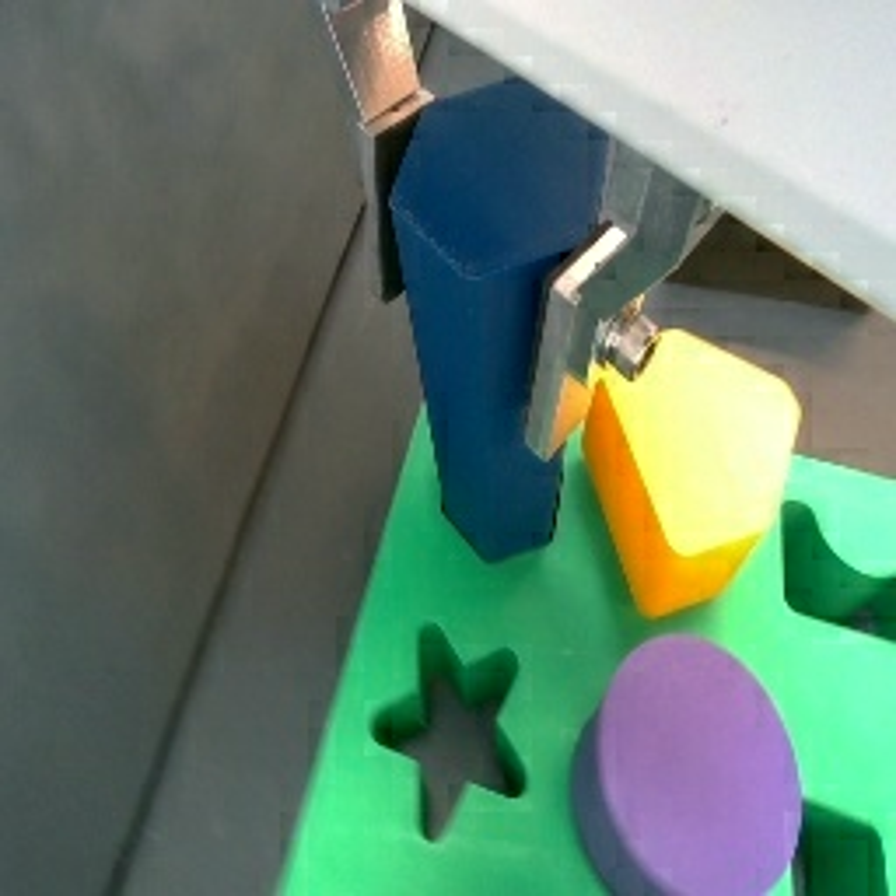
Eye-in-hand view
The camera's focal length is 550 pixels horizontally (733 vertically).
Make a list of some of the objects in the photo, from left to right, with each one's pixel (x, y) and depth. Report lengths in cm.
1. green shape sorter board: [558, 621]; 20.9 cm
2. purple oval block: [687, 782]; 13.8 cm
3. yellow pentagon block: [687, 460]; 17.6 cm

